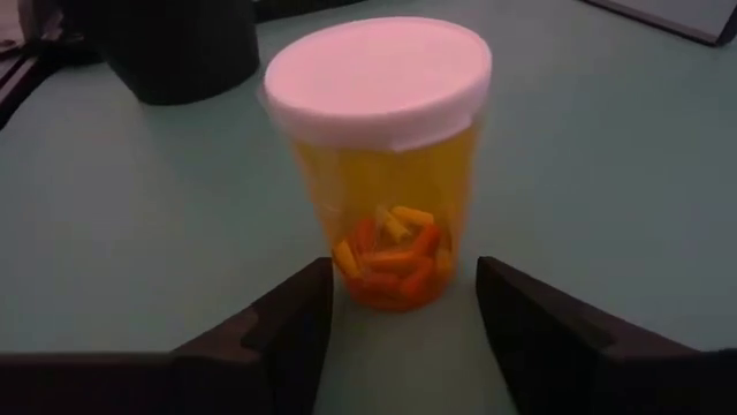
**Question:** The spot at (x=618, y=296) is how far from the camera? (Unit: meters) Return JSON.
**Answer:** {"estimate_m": 0.106}

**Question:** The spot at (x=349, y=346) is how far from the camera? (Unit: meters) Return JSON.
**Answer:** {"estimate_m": 0.104}

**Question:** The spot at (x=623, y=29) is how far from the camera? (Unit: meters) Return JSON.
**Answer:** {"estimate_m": 0.215}

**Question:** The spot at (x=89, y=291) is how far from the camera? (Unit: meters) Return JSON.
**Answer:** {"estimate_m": 0.125}

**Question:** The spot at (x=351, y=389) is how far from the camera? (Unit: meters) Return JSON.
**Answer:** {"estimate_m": 0.096}

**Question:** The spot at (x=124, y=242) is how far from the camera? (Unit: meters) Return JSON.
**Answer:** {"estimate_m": 0.139}

